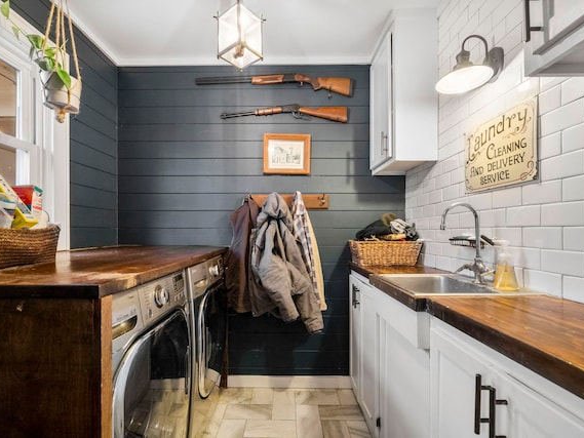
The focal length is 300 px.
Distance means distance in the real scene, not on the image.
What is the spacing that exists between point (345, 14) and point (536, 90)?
3.78 ft

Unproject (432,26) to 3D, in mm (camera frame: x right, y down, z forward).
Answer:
(810, -1115, 1730)

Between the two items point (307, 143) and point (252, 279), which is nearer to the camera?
point (252, 279)

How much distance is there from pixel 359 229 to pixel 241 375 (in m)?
1.35

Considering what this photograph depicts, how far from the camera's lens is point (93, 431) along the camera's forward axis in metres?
0.62

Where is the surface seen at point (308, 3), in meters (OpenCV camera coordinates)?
(0.09, -1.20, 1.64)

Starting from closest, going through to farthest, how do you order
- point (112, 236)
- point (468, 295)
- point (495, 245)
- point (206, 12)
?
point (468, 295), point (495, 245), point (206, 12), point (112, 236)

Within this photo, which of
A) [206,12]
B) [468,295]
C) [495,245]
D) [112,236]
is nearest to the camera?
[468,295]

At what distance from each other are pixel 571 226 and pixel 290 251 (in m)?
1.23

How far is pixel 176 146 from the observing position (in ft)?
7.11

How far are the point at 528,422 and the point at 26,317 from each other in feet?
3.42

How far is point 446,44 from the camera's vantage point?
1.64m

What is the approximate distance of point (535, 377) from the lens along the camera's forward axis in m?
0.56

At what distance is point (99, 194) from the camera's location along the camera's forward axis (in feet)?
6.36

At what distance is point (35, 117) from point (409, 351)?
2.06 m

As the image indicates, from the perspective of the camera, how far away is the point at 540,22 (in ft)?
2.13

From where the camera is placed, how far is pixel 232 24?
4.62 ft

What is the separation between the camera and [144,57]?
7.02 feet

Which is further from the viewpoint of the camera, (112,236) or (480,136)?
(112,236)

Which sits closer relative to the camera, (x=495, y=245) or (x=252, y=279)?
(x=495, y=245)

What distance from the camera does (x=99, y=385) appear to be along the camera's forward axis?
624 millimetres

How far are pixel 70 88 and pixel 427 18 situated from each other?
6.13 feet

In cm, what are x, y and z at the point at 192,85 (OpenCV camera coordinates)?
(-74, -99, 217)
